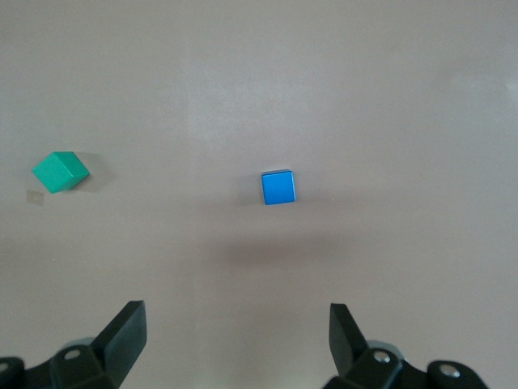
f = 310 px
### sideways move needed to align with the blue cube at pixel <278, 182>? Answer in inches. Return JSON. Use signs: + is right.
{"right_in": 1.6}

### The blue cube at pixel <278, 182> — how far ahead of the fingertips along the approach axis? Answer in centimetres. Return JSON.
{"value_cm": 34.9}

